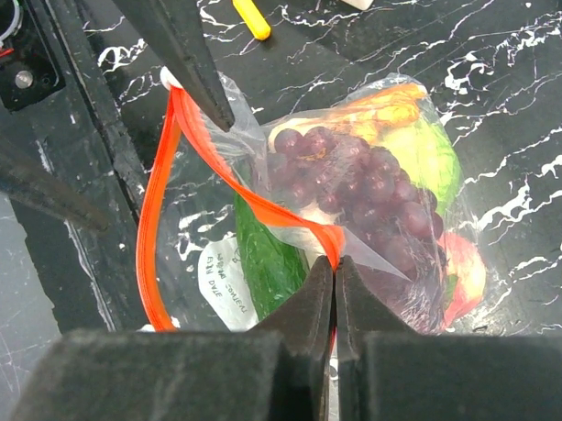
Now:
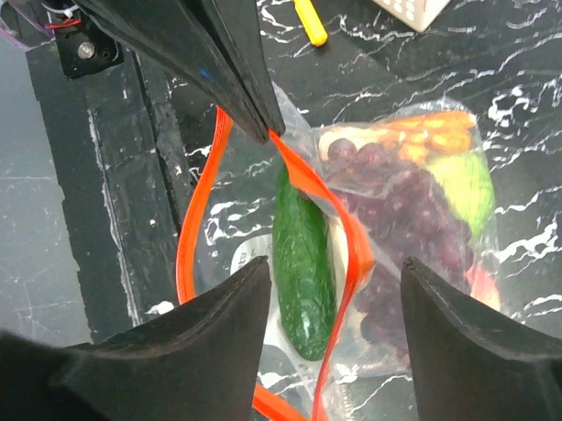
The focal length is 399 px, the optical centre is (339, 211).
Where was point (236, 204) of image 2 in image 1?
[204, 215]
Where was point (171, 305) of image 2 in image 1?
[151, 327]
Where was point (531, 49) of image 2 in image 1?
[479, 12]
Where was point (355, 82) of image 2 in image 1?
[306, 71]
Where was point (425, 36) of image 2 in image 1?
[371, 13]
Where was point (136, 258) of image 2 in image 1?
[110, 285]
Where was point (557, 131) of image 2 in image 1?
[517, 91]
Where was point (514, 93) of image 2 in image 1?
[468, 58]
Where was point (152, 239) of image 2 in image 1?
[124, 263]
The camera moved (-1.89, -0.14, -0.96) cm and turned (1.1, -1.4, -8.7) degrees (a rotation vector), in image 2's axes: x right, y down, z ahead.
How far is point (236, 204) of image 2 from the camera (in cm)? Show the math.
In image 1: (204, 215)
Lens distortion: small
Corrected for the turn = (204, 215) rotated by (-1.1, 1.4, 8.7) degrees = (215, 203)
Disparity in x = 215 - 236 = -21 px
Pixels from centre = 215 - 339 = -124 px
Depth = (focal length * move right - pixels from centre * move ahead) / disparity = (399 * (-1.89) - (-124) * (-0.96)) / (-21) = (-754.11 - 119.04) / (-21) = -873.15 / (-21) = 41.6 cm
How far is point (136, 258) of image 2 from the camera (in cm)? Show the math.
In image 1: (110, 285)
Lens distortion: small
Corrected for the turn = (110, 285) rotated by (-1.1, 1.4, 8.7) degrees = (113, 257)
Disparity in x = 113 - 136 = -23 px
Pixels from centre = 113 - 339 = -226 px
Depth = (focal length * move right - pixels from centre * move ahead) / disparity = (399 * (-1.89) - (-226) * (-0.96)) / (-23) = (-754.11 - 216.96) / (-23) = -971.07 / (-23) = 42.2 cm
